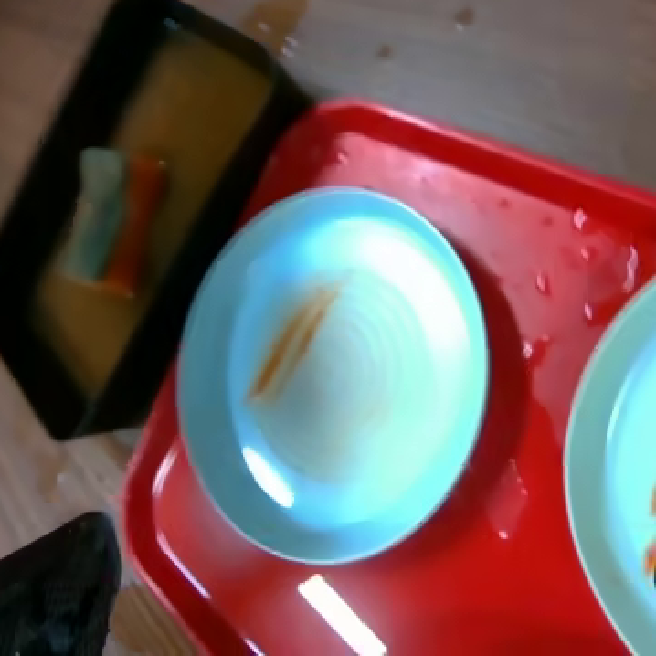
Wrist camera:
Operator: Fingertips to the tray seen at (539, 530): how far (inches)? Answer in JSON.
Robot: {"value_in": 6.9}
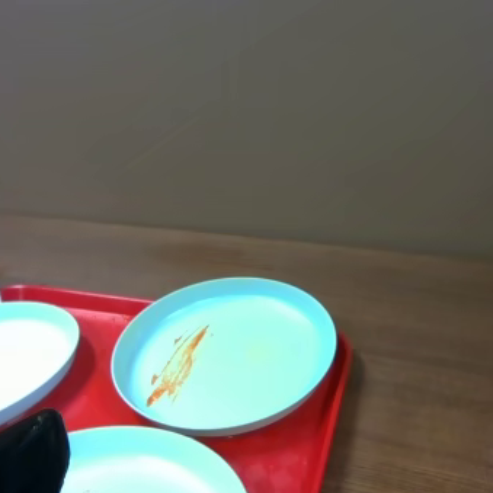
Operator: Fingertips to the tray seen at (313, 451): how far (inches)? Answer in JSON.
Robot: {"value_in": 9.6}
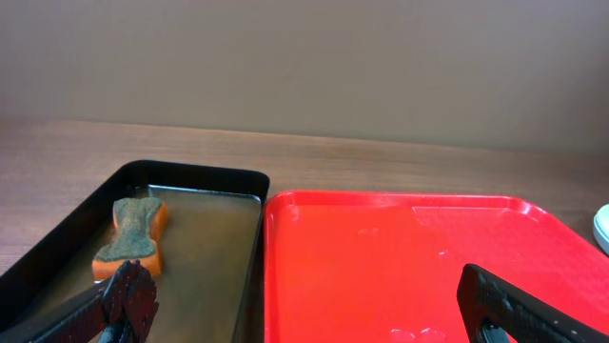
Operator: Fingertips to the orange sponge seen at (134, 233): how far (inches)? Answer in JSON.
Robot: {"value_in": 10.2}
